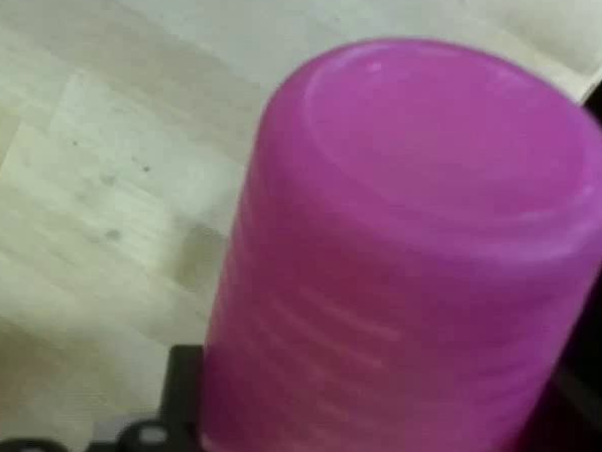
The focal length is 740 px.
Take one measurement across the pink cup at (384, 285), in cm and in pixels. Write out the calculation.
Real span: about 6.1 cm
Edges: (237, 215), (553, 366)
Span in the image = sqrt((553 - 237)^2 + (366 - 215)^2) = 350 px
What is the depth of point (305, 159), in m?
0.12
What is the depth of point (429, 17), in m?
0.21
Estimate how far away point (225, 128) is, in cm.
22.8
